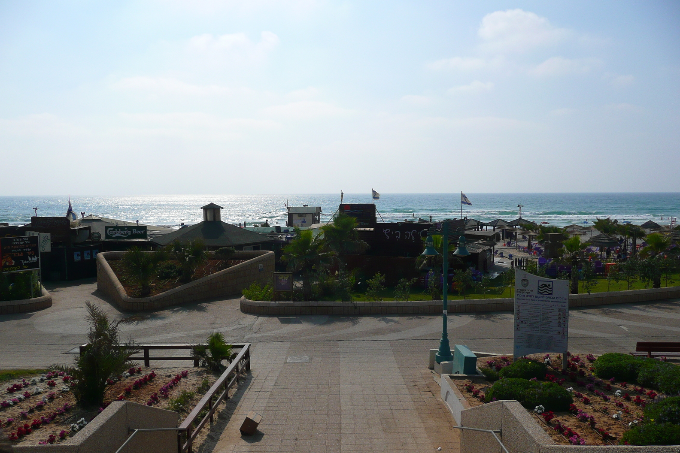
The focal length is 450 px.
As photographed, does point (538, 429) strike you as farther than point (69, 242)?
No

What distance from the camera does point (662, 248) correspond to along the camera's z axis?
22498mm

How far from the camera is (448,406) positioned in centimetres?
918

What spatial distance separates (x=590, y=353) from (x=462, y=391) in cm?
558

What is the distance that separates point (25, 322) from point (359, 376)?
13468 millimetres

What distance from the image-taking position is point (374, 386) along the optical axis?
1053 cm

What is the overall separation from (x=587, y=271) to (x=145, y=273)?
18.7 metres

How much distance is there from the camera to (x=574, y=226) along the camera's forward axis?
48200 millimetres

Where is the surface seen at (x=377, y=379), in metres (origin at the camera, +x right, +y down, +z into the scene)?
(0.92, 3.72, 11.05)

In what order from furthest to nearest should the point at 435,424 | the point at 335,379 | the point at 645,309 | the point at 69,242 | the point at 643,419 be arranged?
the point at 69,242 > the point at 645,309 > the point at 335,379 > the point at 435,424 > the point at 643,419

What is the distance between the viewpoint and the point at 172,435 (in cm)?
682

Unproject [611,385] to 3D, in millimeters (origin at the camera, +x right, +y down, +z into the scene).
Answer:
(5449, 3194, 9104)

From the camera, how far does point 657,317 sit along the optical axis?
53.9ft

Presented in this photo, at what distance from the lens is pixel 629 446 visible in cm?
489

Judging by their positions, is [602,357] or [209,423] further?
[602,357]

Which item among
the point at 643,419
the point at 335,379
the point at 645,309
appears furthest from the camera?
the point at 645,309

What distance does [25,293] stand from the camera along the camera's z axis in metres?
19.7

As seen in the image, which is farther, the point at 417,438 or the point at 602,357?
the point at 602,357

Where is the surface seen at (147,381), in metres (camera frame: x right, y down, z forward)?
(-3.95, 3.17, 9.31)

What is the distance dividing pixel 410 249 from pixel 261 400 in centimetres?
1561

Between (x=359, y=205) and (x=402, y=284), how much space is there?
9.08 m

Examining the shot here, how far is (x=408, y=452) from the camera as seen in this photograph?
7.35 m

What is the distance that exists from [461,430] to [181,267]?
669 inches
